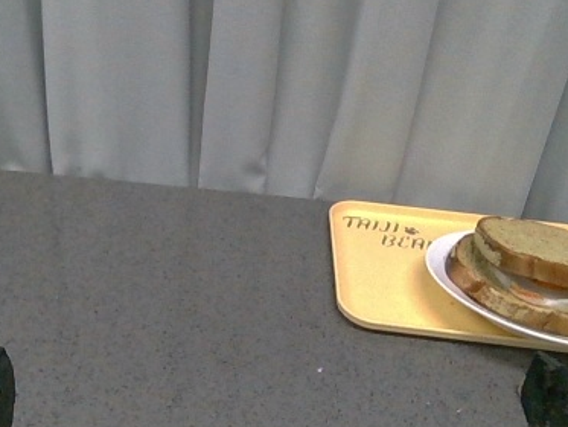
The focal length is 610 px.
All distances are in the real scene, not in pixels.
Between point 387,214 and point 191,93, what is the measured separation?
273mm

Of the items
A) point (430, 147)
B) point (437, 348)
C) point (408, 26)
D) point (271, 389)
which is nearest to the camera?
point (271, 389)

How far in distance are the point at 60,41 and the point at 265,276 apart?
345mm

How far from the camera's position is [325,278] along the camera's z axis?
624mm

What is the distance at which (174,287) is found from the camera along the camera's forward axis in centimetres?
57.4

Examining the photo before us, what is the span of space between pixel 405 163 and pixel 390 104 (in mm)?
83

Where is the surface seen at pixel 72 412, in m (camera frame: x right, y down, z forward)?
(-0.154, 0.145, 0.419)

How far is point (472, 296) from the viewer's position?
56.3 cm

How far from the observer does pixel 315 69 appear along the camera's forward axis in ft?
2.273

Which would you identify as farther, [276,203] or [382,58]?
[276,203]

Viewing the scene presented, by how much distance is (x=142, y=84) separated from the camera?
2.262ft

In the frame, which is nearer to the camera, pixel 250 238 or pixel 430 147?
pixel 250 238

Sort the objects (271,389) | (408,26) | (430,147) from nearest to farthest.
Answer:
1. (271,389)
2. (408,26)
3. (430,147)

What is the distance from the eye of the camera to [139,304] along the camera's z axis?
0.545 metres

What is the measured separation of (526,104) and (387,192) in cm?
17.5

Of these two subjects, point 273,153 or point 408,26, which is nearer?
point 408,26

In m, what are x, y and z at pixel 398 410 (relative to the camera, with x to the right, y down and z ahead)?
(0.087, 0.151, 0.468)

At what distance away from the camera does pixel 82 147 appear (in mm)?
727

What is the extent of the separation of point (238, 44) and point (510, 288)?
0.367 m

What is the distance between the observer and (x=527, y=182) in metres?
0.761

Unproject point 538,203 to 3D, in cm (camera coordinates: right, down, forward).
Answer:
(31.1, -1.0, 79.5)

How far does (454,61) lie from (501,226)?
0.658ft

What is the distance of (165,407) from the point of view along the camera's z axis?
43.7cm
